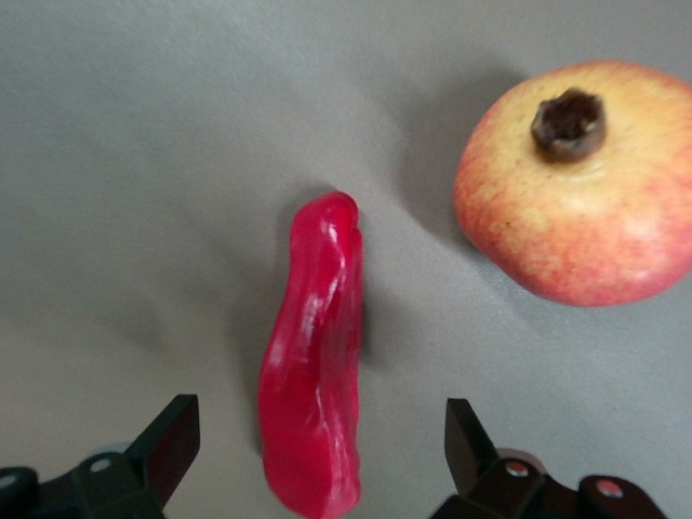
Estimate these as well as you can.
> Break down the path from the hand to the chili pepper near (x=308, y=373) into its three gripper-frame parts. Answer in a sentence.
Relative to the jaws and in their own frame, the chili pepper near (x=308, y=373) is 0.005 m to the left, 0.021 m up and 0.002 m back.
